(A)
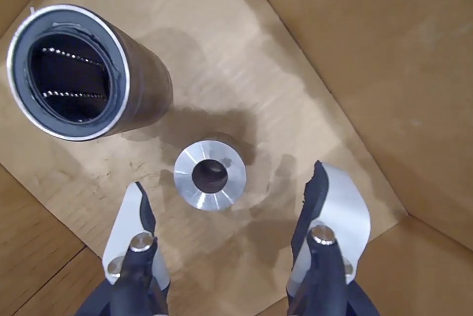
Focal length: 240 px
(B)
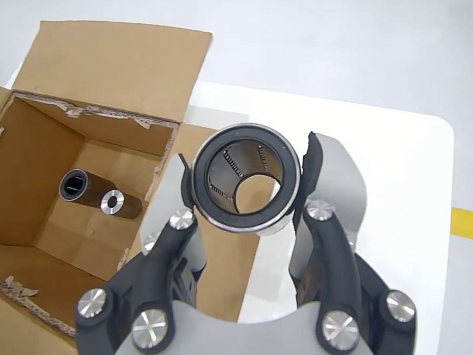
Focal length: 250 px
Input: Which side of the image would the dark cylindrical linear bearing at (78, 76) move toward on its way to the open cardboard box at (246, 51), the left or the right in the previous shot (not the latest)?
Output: Right.
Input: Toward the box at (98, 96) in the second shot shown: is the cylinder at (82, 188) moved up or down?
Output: Up.
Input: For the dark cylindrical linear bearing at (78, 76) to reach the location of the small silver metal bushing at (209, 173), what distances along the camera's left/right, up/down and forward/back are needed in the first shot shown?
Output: 2.4 in to the right; 1.8 in down; 0.7 in forward.
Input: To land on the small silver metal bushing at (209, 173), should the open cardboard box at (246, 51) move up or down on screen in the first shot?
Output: Down.
